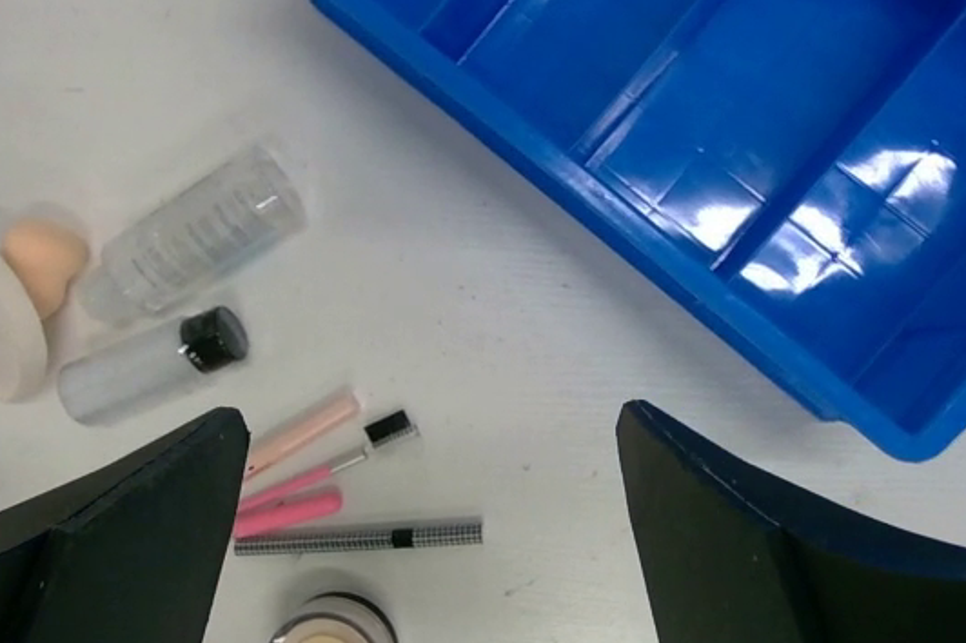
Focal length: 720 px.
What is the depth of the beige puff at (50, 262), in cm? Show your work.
True size ≈ 3.8 cm
Opposite edges: (26, 221), (66, 288)
Size in pixels = sqrt((66 - 26)^2 + (288 - 221)^2) = 78 px
Depth = focal length * true size / size in pixels = 720 * 3.8 / 78 = 35.1 cm
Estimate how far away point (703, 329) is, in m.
0.341
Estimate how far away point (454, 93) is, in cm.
27.5
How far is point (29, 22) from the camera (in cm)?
39.2
